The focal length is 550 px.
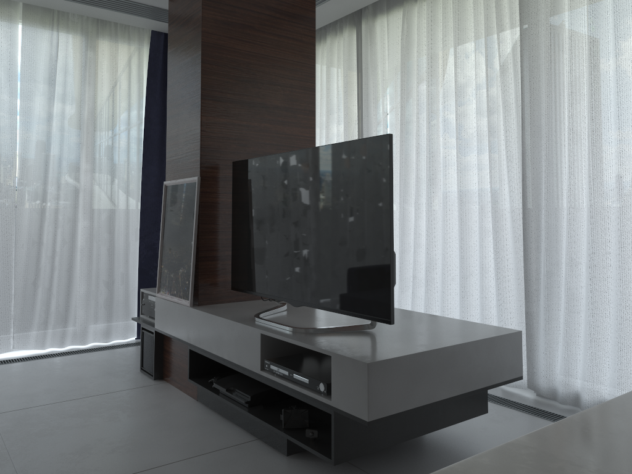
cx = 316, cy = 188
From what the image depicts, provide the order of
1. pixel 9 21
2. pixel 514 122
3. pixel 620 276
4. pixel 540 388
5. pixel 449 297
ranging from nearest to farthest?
pixel 620 276 → pixel 540 388 → pixel 514 122 → pixel 449 297 → pixel 9 21

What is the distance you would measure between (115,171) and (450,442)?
10.4ft

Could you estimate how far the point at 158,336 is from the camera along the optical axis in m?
3.31

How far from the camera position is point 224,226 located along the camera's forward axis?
3.07 meters

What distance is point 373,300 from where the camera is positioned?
2064 mm

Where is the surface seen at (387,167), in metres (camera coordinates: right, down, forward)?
(0.27, -0.08, 2.03)

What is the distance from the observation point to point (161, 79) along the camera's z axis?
464 cm

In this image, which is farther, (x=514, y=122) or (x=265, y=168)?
(x=514, y=122)

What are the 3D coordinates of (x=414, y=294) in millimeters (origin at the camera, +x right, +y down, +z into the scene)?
(668, 718, 3700)

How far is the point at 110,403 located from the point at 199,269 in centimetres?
83

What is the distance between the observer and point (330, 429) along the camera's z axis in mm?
2191

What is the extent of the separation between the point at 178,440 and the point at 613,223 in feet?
7.48

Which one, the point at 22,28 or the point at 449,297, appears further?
the point at 22,28

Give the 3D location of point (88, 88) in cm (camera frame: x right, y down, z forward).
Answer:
(-180, -79, 431)

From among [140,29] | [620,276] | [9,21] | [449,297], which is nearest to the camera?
[620,276]

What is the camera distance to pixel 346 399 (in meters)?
1.86

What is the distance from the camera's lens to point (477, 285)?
132 inches

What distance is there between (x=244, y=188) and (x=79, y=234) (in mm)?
1976

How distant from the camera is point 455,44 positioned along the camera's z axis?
345cm

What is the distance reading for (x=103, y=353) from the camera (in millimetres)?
3951

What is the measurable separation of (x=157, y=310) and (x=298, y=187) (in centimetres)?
138

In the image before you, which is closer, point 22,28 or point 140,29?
point 22,28

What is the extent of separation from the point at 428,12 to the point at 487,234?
1.53 meters
